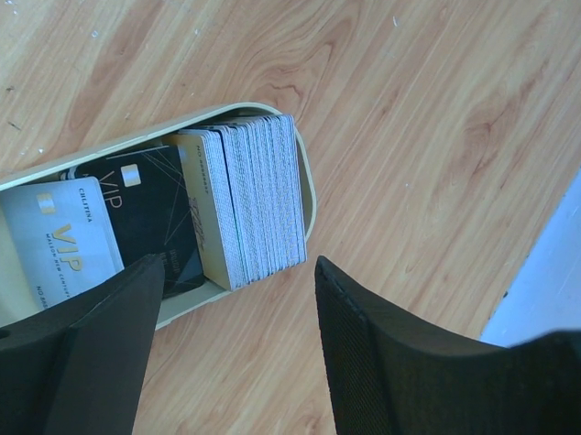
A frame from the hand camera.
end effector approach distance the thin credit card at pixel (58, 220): 46 mm
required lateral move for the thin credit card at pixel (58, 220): left
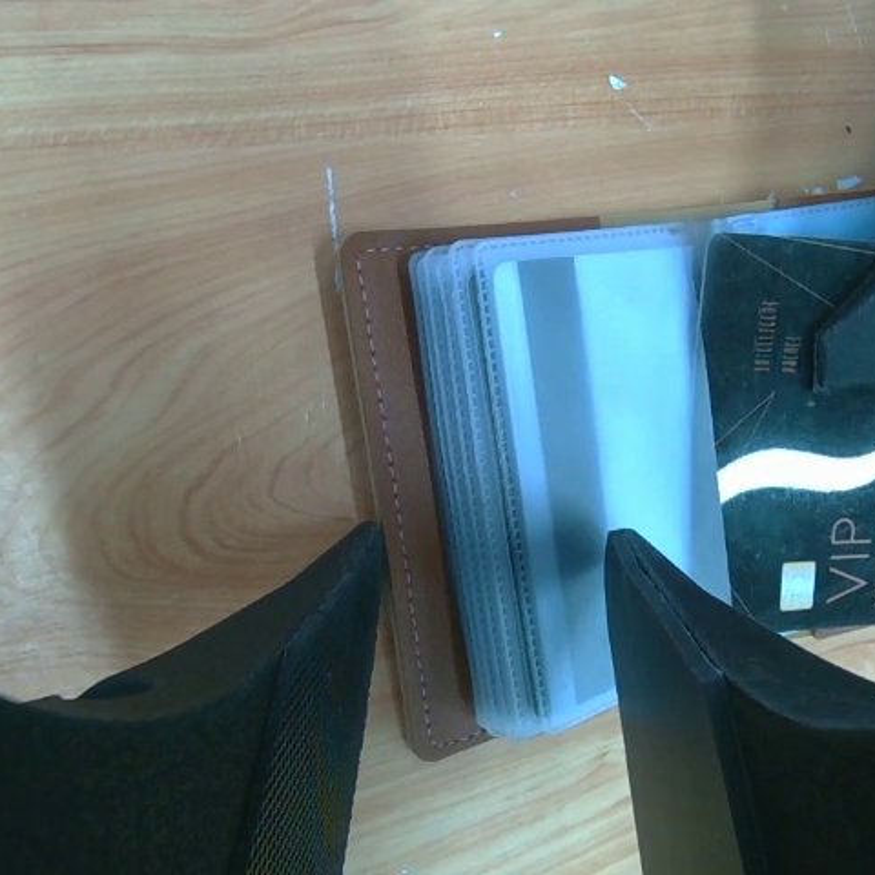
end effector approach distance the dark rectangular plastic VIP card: 28 mm
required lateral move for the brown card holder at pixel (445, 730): left
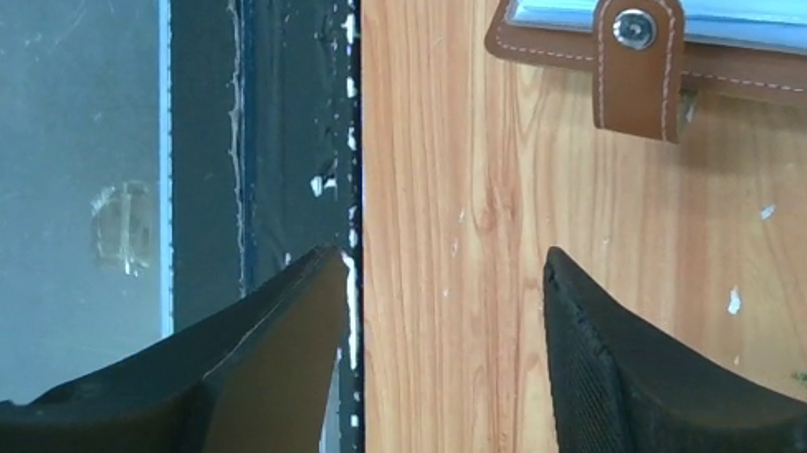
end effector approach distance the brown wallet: 41 mm
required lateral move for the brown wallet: right
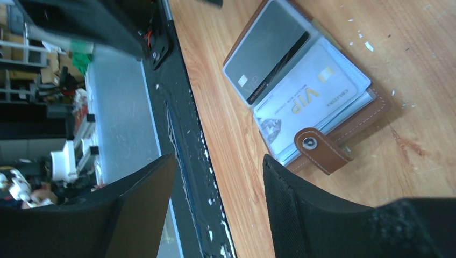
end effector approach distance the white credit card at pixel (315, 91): 60 mm
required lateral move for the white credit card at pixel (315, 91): right
